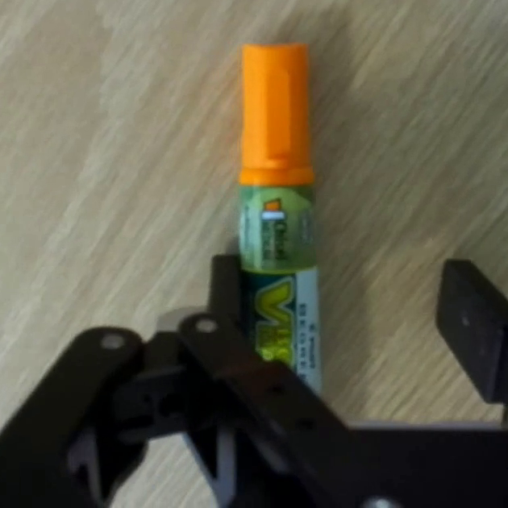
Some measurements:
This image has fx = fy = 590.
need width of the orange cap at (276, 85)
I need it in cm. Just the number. 1.7
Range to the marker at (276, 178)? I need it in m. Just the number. 0.156
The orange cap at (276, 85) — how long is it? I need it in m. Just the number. 0.036
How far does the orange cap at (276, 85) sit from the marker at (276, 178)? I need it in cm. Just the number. 2.4
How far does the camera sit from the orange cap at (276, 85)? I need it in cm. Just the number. 15.4
